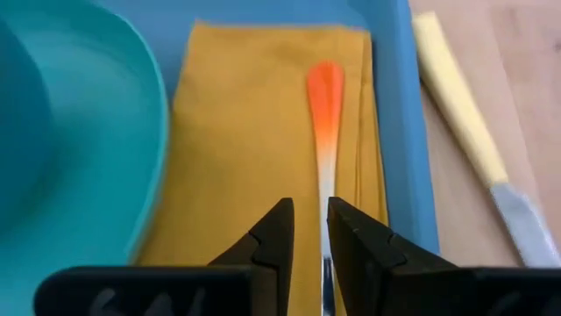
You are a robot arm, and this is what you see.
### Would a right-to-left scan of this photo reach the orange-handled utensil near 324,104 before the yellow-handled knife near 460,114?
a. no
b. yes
a. no

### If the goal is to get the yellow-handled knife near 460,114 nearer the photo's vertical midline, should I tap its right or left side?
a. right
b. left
a. right

